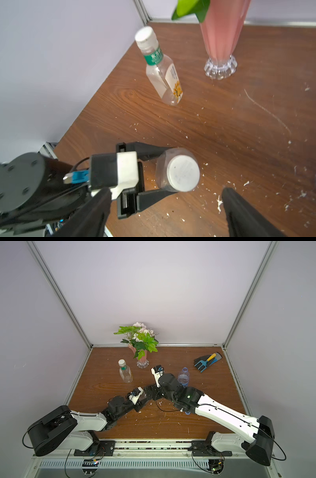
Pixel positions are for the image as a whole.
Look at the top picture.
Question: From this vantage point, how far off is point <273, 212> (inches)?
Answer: 9.4in

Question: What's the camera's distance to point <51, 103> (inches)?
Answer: 20.3in

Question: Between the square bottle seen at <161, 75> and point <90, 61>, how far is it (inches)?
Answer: 16.3in

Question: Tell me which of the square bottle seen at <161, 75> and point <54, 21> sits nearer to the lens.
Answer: the square bottle seen at <161, 75>

